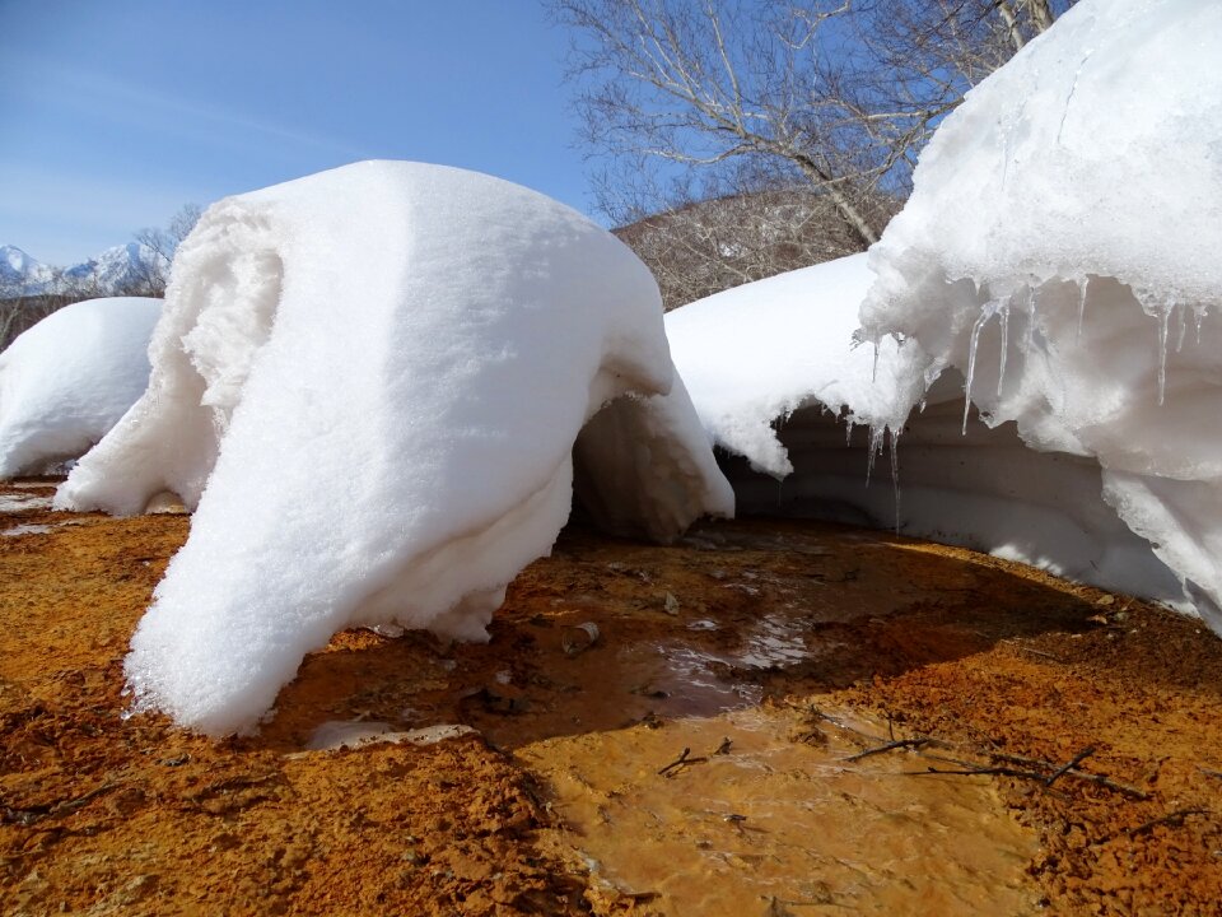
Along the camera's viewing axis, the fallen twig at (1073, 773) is 5.4 feet out.
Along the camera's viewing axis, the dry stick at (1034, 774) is 5.4 feet out.
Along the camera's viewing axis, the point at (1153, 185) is 5.2 feet out.
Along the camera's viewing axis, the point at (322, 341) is 6.3 feet out.
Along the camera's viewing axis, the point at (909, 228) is 7.0 feet out.
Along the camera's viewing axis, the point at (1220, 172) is 5.0 feet out.
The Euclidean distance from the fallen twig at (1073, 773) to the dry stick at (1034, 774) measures 0.2 feet.
